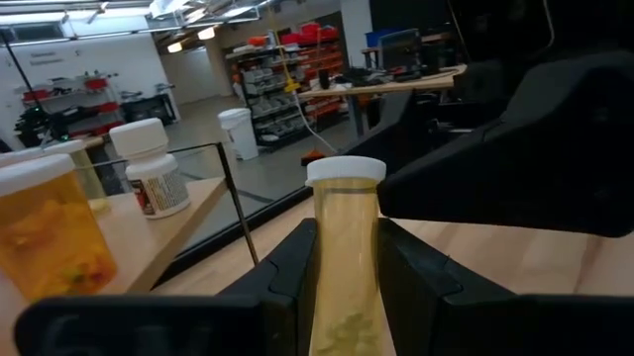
Can you tell me whether the spot at (60, 101) or the white cap at (346, 170) is closer to the camera? Answer: The white cap at (346, 170)
Of the two, the spot at (51, 207) and the spot at (67, 82), which one is farther back? Answer: The spot at (67, 82)
Work out whether the spot at (193, 35) or the spot at (55, 195) is the more distant one. Answer: The spot at (193, 35)
Compute the depth of the spot at (318, 175) in camera coordinates. Answer: Approx. 0.10 m
